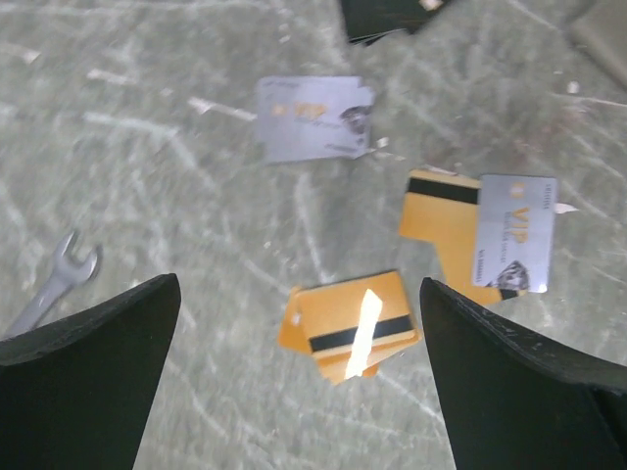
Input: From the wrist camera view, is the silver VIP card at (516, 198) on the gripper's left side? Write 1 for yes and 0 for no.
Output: 0
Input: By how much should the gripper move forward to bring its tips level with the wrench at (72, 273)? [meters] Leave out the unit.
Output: 0.144
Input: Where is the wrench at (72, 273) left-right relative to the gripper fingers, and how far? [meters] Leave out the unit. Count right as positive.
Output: -0.227
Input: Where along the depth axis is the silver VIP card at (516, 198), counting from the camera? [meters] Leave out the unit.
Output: 0.316
